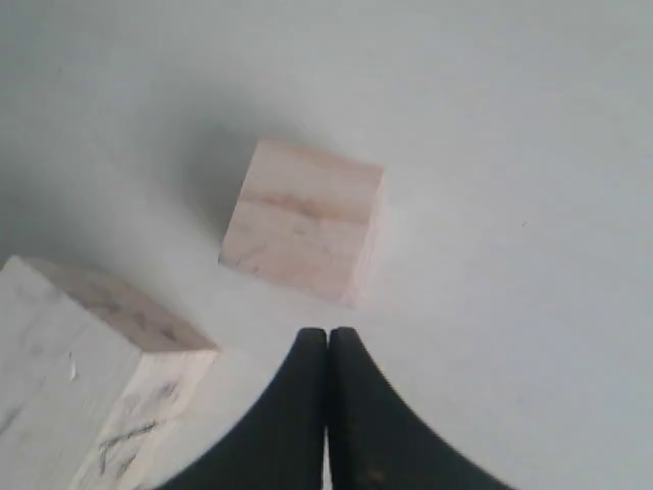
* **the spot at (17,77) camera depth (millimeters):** 325
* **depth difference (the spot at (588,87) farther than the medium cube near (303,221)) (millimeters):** 51
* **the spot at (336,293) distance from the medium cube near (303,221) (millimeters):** 34
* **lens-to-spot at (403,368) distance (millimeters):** 255
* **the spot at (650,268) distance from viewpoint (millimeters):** 245
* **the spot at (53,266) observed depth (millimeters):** 227
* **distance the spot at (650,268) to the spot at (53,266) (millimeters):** 279
